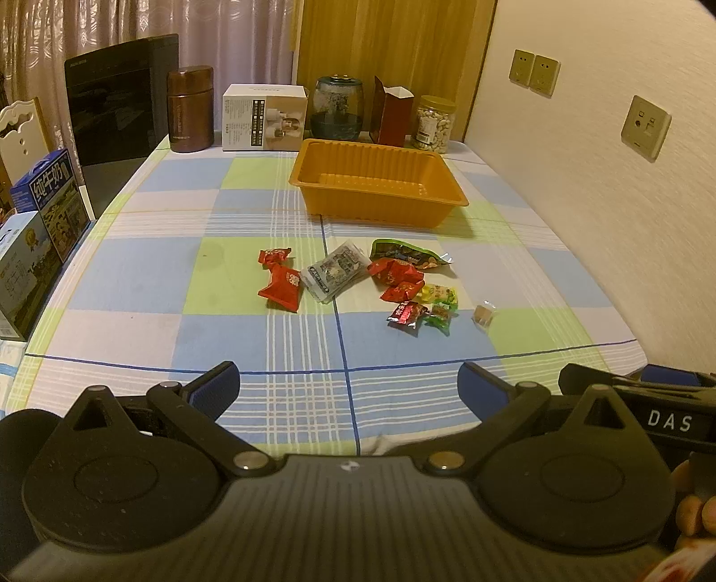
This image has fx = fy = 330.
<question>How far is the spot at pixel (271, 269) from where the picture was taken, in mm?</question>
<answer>Close to 393 millimetres.</answer>
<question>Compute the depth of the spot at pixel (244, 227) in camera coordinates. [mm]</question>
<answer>471 millimetres from the camera.</answer>
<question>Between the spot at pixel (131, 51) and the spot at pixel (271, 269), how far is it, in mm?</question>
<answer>Estimated: 820 millimetres.</answer>
